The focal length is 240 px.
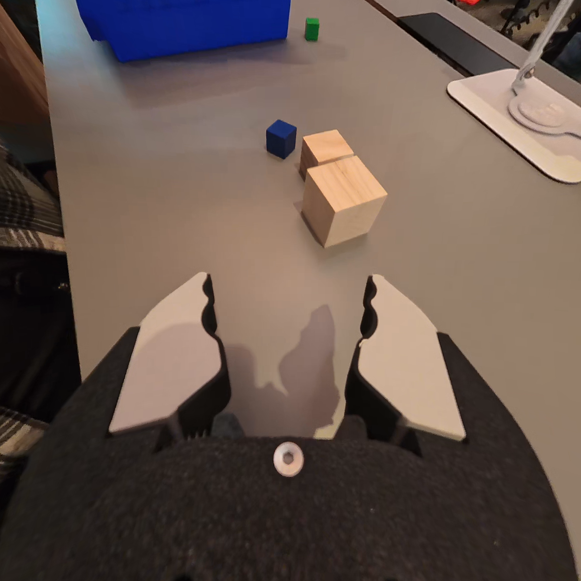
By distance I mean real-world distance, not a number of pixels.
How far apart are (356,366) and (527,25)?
3820 mm

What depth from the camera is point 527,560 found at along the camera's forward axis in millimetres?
41

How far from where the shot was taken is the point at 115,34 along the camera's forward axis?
12.76 inches

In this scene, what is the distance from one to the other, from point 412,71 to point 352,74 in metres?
0.101

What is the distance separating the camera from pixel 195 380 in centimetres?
6.9

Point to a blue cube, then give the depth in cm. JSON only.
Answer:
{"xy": [280, 138], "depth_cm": 26.6}

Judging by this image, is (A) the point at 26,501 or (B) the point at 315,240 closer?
(A) the point at 26,501

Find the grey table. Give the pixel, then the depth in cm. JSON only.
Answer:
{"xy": [157, 188], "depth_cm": 25.8}

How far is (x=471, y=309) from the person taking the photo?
0.713 feet

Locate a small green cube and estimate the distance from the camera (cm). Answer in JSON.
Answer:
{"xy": [312, 29], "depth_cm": 39.8}

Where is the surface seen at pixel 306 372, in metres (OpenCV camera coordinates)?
(0.012, 0.064, 0.188)

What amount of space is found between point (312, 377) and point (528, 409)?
0.165 metres

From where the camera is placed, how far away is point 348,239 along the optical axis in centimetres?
24.2

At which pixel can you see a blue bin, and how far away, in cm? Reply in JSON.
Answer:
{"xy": [185, 25], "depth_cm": 34.3}

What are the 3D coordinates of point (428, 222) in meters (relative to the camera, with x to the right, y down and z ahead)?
(0.145, -0.072, 0.258)

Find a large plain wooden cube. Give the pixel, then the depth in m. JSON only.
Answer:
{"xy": [342, 201], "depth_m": 0.196}

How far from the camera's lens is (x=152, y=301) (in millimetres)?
206

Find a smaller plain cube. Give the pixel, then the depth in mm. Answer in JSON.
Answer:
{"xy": [325, 147], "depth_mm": 241}

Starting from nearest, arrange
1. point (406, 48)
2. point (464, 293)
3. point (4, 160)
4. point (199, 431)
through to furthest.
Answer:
point (199, 431)
point (464, 293)
point (4, 160)
point (406, 48)

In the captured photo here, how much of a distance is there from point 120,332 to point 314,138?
251 millimetres

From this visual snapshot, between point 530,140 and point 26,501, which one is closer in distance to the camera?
point 26,501

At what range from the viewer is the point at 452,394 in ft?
0.218

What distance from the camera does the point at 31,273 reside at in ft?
0.802
